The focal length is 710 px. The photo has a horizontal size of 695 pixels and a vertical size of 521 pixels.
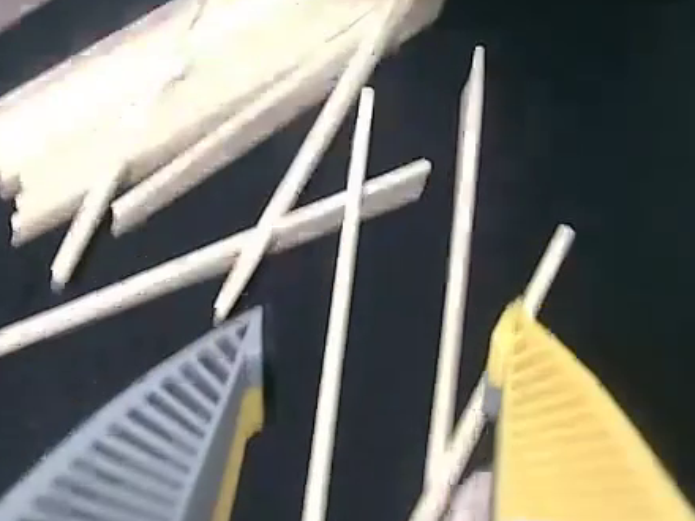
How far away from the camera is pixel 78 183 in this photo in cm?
31.8

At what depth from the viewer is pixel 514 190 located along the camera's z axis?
35.2 cm

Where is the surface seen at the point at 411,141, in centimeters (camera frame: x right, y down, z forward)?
(3.1, -5.9, 34.9)

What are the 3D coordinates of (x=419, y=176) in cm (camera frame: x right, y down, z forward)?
(3.4, -4.1, 34.1)

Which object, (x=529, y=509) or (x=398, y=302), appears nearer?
(x=529, y=509)

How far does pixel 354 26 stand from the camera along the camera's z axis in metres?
0.368

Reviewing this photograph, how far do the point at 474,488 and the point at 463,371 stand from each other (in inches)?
1.92

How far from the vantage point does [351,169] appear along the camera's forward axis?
338mm

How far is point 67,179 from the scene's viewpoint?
31.8 cm

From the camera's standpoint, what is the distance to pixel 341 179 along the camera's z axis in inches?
13.30

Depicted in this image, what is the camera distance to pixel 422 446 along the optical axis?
1.016ft

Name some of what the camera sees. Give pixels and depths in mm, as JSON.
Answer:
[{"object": "loose wooden chopsticks", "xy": [198, 122], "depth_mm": 338}]

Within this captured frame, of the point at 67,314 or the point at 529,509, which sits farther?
the point at 67,314

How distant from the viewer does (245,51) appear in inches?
13.94

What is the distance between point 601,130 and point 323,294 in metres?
0.174

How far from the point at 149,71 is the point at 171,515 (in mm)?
292

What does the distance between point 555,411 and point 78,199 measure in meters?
0.261
